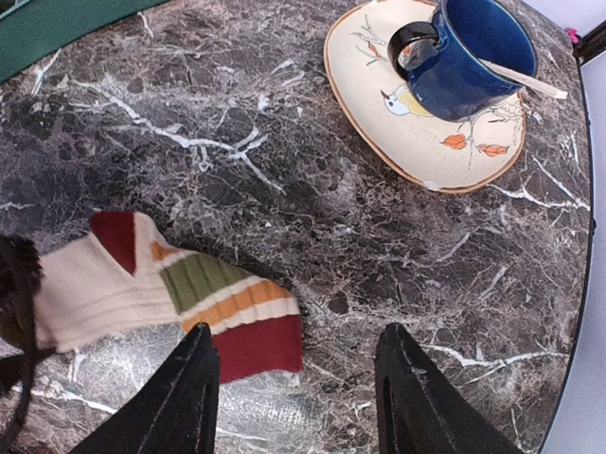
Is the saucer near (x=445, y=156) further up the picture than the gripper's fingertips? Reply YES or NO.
YES

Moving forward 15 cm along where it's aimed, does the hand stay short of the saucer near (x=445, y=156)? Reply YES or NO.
YES

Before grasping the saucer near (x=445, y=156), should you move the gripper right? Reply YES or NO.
YES

